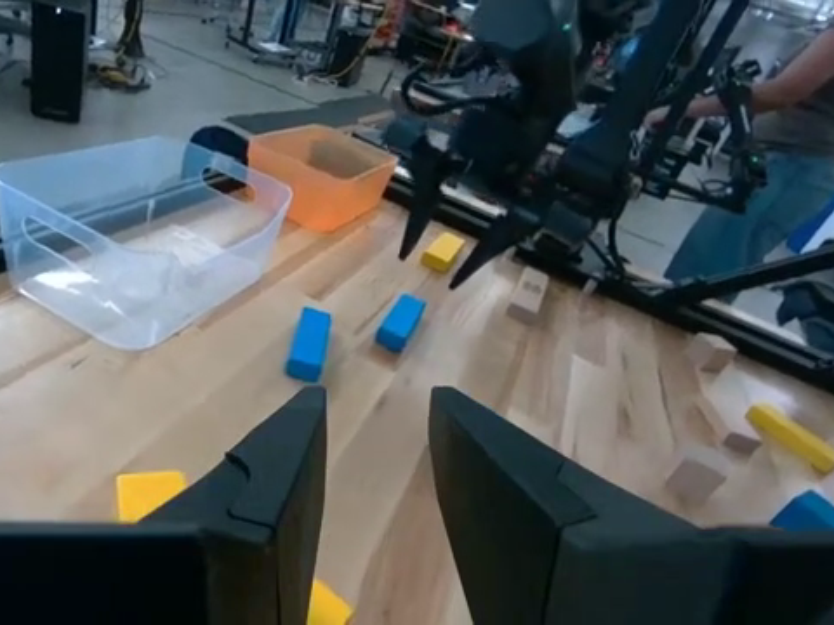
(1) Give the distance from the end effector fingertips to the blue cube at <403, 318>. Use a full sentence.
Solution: The distance from the fingertips to the blue cube at <403, 318> is 378 millimeters.
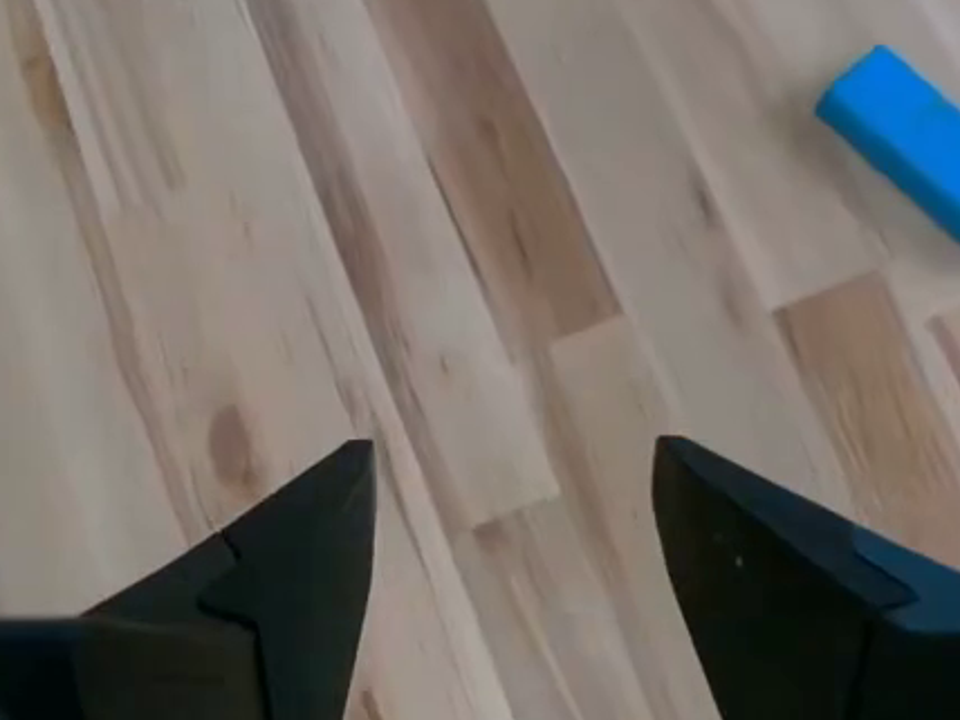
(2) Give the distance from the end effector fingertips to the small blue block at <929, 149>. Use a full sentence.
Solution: The distance from the fingertips to the small blue block at <929, 149> is 202 millimeters.
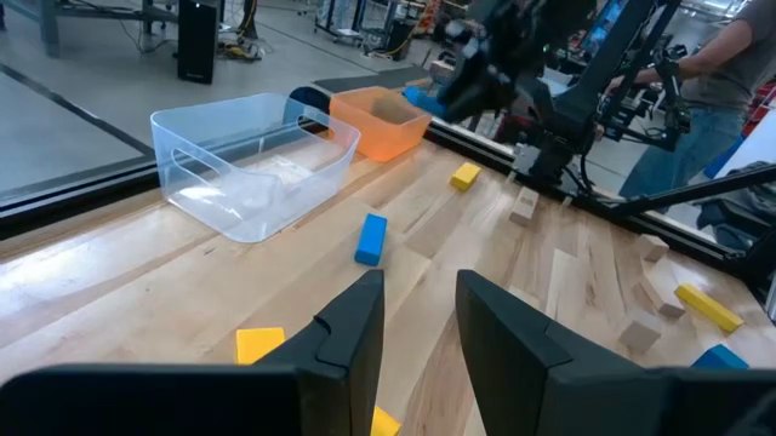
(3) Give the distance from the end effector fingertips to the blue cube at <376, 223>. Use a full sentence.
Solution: The distance from the fingertips to the blue cube at <376, 223> is 336 millimeters.
